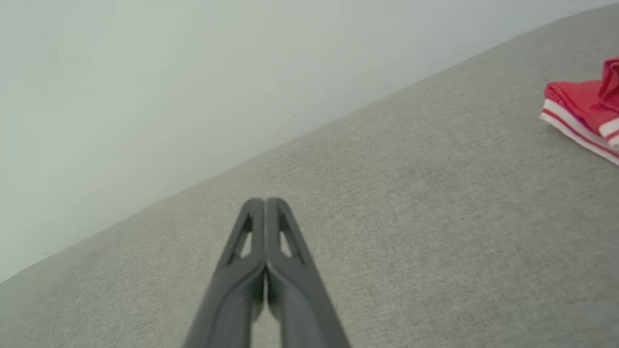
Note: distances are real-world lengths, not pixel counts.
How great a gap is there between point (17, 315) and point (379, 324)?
0.459m

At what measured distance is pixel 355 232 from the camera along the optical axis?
0.900 ft

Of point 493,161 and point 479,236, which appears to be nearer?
point 479,236

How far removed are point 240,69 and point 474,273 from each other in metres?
0.503

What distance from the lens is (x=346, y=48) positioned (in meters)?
0.605

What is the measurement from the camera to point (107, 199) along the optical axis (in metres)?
0.729

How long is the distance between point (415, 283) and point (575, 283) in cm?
7.5

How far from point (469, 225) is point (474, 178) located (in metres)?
0.044

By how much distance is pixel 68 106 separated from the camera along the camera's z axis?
62.4cm

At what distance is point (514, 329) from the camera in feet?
0.607

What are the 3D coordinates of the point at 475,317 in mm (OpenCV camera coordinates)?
(84, 73, 196)

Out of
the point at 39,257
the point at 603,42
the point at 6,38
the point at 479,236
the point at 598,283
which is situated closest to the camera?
the point at 598,283

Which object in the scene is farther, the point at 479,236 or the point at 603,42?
the point at 603,42

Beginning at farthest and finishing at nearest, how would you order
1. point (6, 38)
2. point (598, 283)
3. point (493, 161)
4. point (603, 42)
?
point (6, 38)
point (603, 42)
point (493, 161)
point (598, 283)

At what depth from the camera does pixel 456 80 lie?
41.2 centimetres

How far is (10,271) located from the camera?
83.2cm

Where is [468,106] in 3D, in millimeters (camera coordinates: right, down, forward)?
(142, -61, 355)

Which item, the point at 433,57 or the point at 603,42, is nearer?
the point at 603,42

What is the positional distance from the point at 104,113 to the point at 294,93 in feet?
1.142

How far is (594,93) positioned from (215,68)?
0.502m

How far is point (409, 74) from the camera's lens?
634 millimetres

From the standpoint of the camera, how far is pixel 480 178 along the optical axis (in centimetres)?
27.2

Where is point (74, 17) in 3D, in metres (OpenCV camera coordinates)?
(-0.378, -0.254, 0.553)
